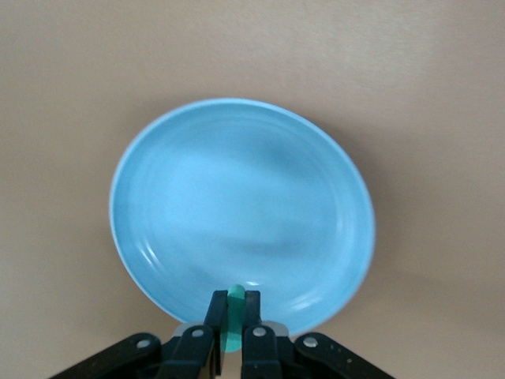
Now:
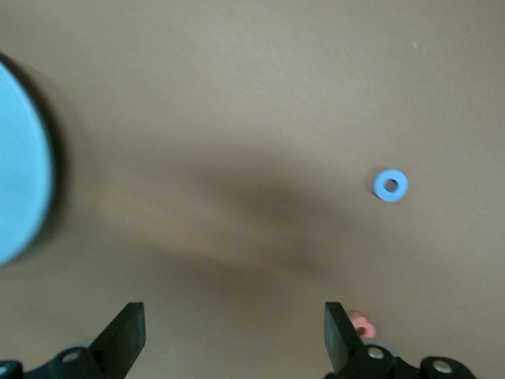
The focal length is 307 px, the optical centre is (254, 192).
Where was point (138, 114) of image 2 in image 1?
[452, 142]
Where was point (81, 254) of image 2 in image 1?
[375, 297]
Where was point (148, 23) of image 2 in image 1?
[473, 32]
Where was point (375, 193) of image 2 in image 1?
out of view
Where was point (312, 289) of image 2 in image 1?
out of view
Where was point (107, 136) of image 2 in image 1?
[412, 173]
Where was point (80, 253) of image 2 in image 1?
[374, 296]
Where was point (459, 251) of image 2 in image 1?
out of view
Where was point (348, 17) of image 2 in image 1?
out of view
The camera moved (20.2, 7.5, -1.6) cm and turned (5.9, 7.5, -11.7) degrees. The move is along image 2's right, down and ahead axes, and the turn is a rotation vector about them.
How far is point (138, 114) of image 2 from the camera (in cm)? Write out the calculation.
Same point in image 1: (452, 142)
Lens distortion: small
Without the rotation = (452, 142) rotated by (-5.9, -7.5, 11.7) degrees = (401, 210)
Parallax in x = 401 - 138 = 263 px
Pixels from centre = 401 - 254 = 147 px
Depth = (focal length × move right - pixels from centre × move ahead) / parallax = (307 × 20.2 - 147 × (-1.6)) / 263 = (6201.4 - (-235.2)) / 263 = 6436.6 / 263 = 24.5 cm
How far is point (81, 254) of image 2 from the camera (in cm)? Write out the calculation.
Same point in image 1: (375, 297)
Lens distortion: small
Without the rotation = (375, 297) rotated by (-5.9, -7.5, 11.7) degrees = (308, 348)
Parallax in x = 308 - 81 = 227 px
Pixels from centre = 308 - 254 = 54 px
Depth = (focal length × move right - pixels from centre × move ahead) / parallax = (307 × 20.2 - 54 × (-1.6)) / 227 = (6201.4 - (-86.4)) / 227 = 6287.8 / 227 = 27.7 cm
